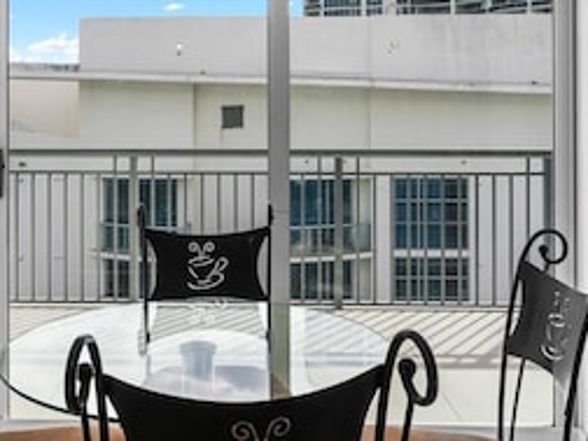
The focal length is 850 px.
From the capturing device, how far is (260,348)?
2.04 m

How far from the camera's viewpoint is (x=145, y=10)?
3001 mm

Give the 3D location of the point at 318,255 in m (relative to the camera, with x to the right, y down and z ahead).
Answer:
(0.08, 0.12, 3.15)

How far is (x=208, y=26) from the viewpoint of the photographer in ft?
9.86

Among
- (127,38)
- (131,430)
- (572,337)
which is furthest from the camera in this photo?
(127,38)

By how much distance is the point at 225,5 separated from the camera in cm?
299

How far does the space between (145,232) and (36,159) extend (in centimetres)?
84

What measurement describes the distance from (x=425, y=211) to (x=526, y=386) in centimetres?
74

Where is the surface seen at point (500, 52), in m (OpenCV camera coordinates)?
(0.74, -0.61, 3.11)

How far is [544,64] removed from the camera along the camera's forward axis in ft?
10.2

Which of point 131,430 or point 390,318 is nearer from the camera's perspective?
point 131,430

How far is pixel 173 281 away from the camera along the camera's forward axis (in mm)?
2536

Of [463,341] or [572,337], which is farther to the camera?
[463,341]

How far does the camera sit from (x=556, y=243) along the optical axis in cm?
315

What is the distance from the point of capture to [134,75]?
306 centimetres

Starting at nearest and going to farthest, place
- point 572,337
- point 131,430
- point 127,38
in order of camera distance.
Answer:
point 131,430 → point 572,337 → point 127,38

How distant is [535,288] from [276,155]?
124cm

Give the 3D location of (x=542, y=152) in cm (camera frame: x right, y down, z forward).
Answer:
(88, -25, 315)

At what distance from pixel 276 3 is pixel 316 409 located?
6.63 feet

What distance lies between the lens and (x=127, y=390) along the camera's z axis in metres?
1.15

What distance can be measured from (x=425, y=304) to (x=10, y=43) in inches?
70.6

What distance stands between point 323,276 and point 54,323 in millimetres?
1196
